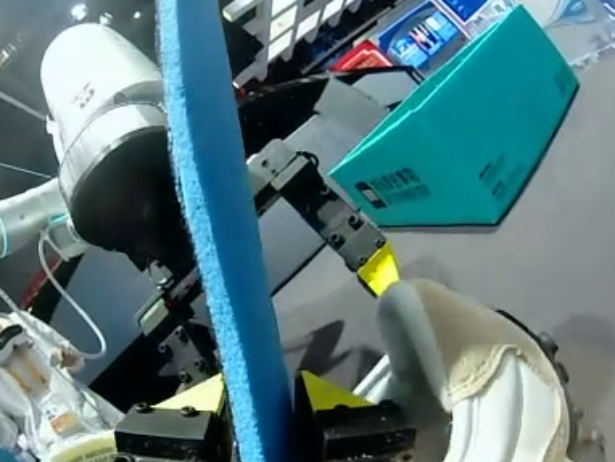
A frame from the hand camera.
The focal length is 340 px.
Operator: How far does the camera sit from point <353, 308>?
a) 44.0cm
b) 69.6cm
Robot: a) 44.0cm
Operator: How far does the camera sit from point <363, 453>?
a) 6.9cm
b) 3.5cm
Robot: a) 6.9cm
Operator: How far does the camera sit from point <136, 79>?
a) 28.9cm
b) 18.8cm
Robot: b) 18.8cm
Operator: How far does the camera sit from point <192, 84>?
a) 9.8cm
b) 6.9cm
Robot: b) 6.9cm
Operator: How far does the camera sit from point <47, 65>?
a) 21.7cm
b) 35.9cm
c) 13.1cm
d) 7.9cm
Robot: a) 21.7cm
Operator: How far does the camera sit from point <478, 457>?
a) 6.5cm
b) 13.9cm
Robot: a) 6.5cm
